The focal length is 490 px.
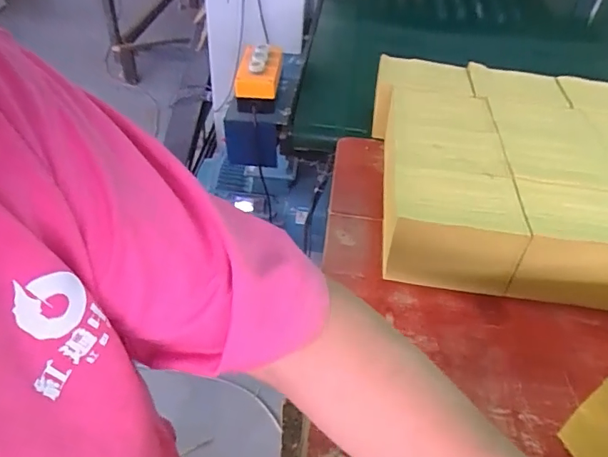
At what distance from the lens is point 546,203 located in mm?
620

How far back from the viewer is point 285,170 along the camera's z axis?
1.366 m

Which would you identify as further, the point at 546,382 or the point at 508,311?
the point at 508,311

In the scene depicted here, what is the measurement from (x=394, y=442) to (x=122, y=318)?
6.82 inches

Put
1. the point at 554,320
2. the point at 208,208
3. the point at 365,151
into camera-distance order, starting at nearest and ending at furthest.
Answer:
1. the point at 208,208
2. the point at 554,320
3. the point at 365,151

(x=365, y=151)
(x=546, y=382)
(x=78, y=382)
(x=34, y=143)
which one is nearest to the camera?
(x=34, y=143)

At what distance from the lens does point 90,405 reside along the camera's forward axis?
0.741 feet

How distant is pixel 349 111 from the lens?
910mm

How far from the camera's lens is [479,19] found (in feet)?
6.366

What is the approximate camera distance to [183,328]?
0.849 feet

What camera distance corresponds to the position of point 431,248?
1.935 ft

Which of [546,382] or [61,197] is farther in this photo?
[546,382]

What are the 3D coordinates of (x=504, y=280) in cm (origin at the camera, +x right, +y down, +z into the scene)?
(25.7, 6.6, 62.4)

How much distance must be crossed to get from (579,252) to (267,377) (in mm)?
433

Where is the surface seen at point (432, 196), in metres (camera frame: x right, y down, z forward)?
(0.165, -0.041, 0.627)

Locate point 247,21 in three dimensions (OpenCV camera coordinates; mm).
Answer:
(-156, -574, 1351)

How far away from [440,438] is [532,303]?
1.407ft

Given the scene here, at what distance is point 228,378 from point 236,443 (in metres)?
0.177

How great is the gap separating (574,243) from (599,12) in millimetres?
2039

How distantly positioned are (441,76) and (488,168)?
0.253 metres

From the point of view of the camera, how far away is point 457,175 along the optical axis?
25.94 inches

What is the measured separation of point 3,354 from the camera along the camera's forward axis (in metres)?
0.187

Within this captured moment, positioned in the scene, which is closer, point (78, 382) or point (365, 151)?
point (78, 382)
